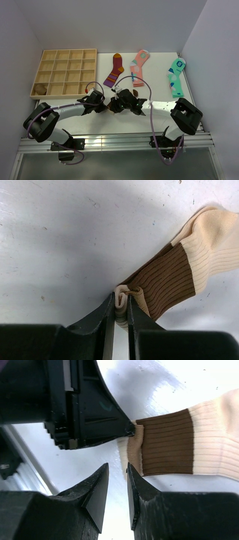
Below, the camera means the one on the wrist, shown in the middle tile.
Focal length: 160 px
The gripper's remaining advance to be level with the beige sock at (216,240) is 6.3 centimeters.
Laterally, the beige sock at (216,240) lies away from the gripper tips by 10.0 centimeters right.
